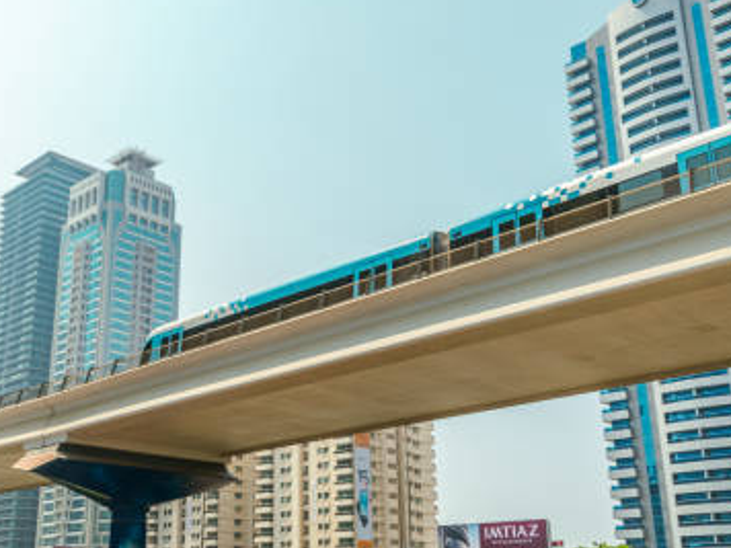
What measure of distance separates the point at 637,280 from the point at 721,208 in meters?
2.56

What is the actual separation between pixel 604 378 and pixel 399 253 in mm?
9041

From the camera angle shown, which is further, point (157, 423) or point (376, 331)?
point (157, 423)

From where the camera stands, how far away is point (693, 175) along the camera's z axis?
68.1 feet

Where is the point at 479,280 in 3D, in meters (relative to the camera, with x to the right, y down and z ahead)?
(3.39, 0.22, 24.65)

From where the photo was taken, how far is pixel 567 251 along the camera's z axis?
22799 mm

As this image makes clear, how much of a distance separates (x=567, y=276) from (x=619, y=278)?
4.94ft

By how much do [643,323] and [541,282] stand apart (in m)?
3.67

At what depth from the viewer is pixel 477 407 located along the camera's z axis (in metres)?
35.1

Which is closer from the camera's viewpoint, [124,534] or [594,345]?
[594,345]

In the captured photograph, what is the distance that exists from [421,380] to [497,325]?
759 centimetres

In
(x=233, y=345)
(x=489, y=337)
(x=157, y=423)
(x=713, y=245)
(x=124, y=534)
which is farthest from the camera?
(x=124, y=534)

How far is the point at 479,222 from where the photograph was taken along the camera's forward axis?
2820 centimetres

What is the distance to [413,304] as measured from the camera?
86.3ft

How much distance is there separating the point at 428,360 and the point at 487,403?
704 cm

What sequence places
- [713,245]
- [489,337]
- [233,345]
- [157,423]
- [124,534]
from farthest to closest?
1. [124,534]
2. [157,423]
3. [233,345]
4. [489,337]
5. [713,245]

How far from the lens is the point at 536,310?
23265 mm

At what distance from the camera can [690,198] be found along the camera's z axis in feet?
67.2

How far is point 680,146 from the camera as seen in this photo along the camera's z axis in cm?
2499

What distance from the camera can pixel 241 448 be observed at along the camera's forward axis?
4590 cm

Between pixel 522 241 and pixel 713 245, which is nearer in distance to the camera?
pixel 713 245

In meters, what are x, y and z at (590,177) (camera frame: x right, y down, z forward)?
(7.01, -2.99, 26.32)

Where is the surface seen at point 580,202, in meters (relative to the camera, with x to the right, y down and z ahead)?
(6.64, -2.20, 26.04)
